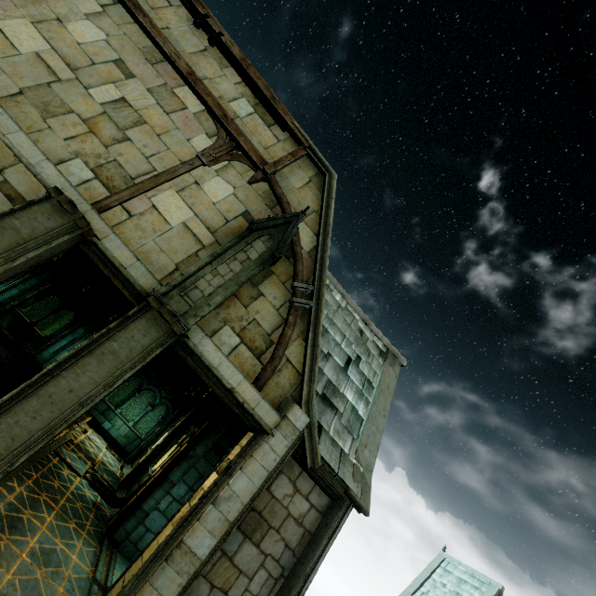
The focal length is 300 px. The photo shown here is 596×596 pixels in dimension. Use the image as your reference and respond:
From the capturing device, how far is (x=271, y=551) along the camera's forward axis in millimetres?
5957

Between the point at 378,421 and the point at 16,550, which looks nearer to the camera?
the point at 16,550

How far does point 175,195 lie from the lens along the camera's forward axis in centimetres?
670

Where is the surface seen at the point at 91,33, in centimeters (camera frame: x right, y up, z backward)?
(-471, 603, -680)

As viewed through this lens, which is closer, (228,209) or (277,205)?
(228,209)

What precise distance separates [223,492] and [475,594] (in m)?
30.4

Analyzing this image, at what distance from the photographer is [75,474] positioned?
917 centimetres

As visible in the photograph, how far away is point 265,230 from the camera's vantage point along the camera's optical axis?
6.97 m

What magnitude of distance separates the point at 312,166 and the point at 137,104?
458cm

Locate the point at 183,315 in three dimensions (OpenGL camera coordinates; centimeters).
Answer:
(-218, -33, -568)

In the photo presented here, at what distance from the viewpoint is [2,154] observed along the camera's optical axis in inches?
204

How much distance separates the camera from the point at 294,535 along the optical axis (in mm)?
6227

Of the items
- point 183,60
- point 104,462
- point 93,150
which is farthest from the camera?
point 104,462

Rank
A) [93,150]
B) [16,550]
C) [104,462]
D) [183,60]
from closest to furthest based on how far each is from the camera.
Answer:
1. [16,550]
2. [93,150]
3. [183,60]
4. [104,462]

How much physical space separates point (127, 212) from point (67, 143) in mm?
1737

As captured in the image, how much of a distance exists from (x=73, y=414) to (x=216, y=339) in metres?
2.60

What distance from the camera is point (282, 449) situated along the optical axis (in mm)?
5996

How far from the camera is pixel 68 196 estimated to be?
5.06m

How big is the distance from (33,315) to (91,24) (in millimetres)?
16133

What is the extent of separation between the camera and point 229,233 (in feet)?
23.1

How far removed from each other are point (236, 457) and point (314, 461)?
5.55ft

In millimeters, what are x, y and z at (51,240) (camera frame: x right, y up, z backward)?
(-4152, 965, -5023)

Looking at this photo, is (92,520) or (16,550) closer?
(16,550)
